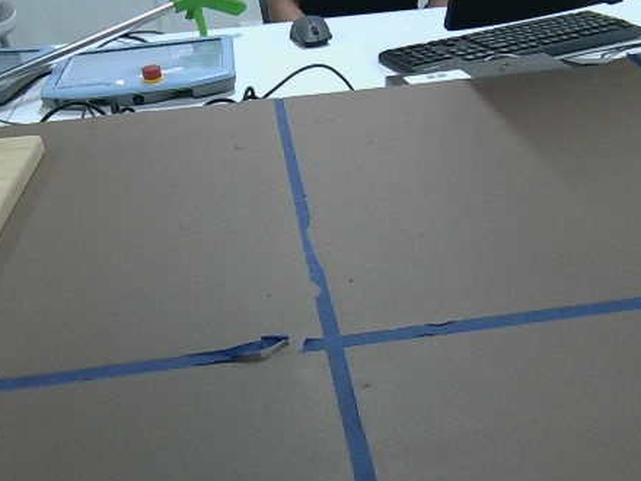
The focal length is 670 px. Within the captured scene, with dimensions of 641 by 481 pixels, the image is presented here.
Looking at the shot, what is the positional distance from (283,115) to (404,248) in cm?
26.9

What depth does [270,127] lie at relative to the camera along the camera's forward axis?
0.666 m

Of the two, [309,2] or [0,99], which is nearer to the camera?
[0,99]

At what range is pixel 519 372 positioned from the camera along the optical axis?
37.0cm

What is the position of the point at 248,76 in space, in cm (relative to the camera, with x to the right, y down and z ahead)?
(-11.7, -26.7, 108.8)

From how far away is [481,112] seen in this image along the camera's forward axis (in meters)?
0.670

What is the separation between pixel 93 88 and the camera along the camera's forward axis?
997mm

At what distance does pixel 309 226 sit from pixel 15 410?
23.6 centimetres

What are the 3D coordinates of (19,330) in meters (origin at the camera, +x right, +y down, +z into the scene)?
(-0.188, 0.056, 0.417)

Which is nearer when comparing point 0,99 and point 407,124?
point 407,124

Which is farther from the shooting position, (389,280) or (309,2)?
(309,2)

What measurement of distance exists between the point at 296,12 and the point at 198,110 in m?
0.979

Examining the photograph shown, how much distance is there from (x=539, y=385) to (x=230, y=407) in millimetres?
164

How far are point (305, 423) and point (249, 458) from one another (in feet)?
0.112

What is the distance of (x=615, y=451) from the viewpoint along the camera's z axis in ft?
1.065

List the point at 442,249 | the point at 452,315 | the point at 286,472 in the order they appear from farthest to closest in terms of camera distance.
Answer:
1. the point at 442,249
2. the point at 452,315
3. the point at 286,472

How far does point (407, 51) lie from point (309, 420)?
87.3 centimetres

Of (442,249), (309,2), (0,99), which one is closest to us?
(442,249)

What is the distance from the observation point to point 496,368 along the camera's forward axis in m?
0.374

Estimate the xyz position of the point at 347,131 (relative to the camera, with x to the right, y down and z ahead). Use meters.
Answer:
(0.026, -0.105, 0.647)

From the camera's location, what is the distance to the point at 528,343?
0.390 metres

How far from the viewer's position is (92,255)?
1.587 feet

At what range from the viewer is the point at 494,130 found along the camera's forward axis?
63.6 centimetres
